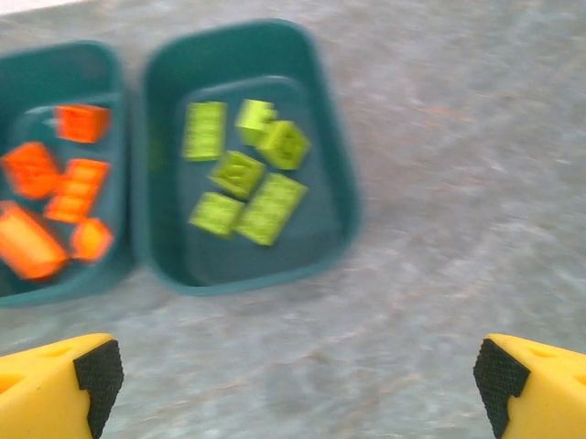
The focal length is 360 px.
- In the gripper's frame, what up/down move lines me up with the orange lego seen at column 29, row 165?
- 3.2 centimeters down
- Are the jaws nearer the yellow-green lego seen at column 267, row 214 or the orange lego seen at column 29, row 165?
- the yellow-green lego
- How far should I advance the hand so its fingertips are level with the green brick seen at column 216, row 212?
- around 21.0 centimeters
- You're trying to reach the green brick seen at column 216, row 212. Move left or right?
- left
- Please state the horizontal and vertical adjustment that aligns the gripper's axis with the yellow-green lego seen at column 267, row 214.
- 2.6 centimeters left / 6.3 centimeters down
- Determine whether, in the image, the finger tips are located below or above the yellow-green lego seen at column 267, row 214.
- below
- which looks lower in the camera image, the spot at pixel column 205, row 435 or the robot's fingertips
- the spot at pixel column 205, row 435
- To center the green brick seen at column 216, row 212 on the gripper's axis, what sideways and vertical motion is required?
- 6.9 centimeters left / 5.9 centimeters down
